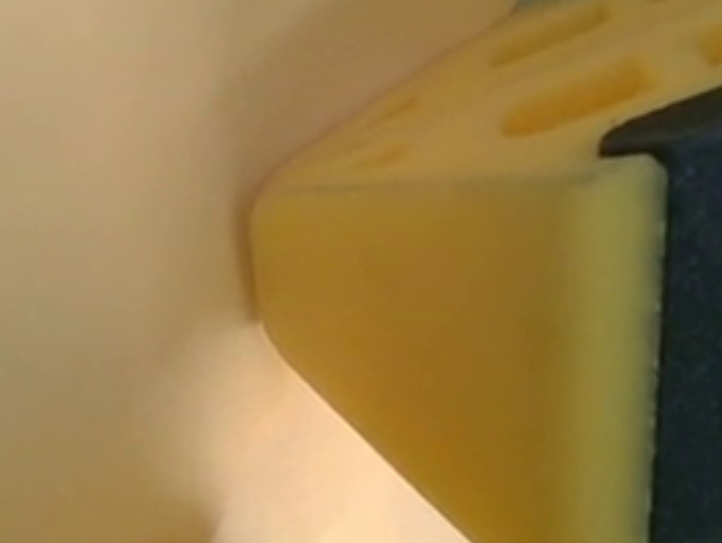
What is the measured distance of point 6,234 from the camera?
0.249 feet

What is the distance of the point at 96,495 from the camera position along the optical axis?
85 mm

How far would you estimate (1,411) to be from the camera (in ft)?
0.255

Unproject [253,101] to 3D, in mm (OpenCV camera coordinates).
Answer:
(-9, -14, 90)

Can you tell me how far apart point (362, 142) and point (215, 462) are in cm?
3.1

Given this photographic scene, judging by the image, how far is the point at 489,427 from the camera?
72 mm

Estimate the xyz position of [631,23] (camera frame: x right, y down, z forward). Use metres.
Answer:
(0.021, -0.020, 0.088)

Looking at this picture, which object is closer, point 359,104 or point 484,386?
point 484,386

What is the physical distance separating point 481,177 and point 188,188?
0.029m

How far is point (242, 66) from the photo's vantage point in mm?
89

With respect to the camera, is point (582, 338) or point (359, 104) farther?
point (359, 104)

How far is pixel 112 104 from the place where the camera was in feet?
0.263

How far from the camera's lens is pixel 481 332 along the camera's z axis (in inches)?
2.75

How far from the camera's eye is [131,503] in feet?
0.289

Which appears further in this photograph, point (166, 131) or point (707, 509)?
point (166, 131)

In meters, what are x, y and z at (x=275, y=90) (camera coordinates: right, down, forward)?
(-0.008, -0.016, 0.092)

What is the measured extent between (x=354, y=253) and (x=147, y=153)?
1.8 centimetres

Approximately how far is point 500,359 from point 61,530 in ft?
0.127

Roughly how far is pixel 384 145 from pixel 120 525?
0.125ft

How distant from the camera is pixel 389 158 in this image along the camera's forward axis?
0.082m

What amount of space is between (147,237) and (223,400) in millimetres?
17
